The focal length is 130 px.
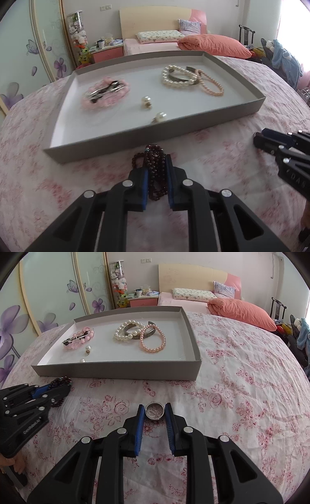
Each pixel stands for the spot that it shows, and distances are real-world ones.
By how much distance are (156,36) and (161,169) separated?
5.829 ft

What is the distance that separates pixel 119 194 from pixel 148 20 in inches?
86.46

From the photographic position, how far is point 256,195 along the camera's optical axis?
0.092m

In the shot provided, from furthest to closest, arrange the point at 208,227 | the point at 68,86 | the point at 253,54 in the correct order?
the point at 253,54, the point at 68,86, the point at 208,227

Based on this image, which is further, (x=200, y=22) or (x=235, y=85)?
(x=200, y=22)

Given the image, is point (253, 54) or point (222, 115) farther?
point (253, 54)

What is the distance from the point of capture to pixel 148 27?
156.7 centimetres

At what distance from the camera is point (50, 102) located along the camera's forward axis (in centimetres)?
21.4

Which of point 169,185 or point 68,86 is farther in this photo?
point 68,86

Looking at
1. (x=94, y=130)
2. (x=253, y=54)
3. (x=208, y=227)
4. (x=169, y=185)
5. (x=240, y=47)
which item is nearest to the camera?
(x=208, y=227)

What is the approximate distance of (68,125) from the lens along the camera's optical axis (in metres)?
0.163

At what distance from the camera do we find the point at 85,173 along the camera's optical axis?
11.9cm

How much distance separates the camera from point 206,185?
0.109 meters

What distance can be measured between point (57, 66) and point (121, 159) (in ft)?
5.708

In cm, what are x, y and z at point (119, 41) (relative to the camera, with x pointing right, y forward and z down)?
(-53.2, 152.5, -125.1)

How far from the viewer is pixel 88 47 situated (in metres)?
1.555

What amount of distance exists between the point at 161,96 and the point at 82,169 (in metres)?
0.152

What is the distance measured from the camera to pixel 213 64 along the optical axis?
25.8 centimetres

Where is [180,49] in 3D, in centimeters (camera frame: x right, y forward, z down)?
(29.0, 125.7, -88.5)

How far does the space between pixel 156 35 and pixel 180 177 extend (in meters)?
1.871

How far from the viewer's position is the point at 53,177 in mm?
112

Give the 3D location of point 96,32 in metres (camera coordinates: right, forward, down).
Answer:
(-0.921, 1.446, -1.473)

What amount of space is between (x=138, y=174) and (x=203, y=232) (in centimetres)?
5.9
